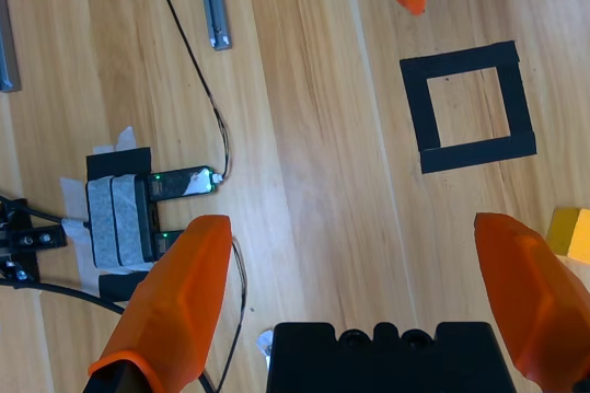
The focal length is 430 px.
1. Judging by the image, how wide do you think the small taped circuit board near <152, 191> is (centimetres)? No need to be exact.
2
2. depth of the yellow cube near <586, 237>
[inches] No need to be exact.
13
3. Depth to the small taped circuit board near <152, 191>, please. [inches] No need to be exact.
14
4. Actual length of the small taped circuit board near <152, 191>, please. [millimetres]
63
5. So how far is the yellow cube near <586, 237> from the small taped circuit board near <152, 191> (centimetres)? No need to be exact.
35
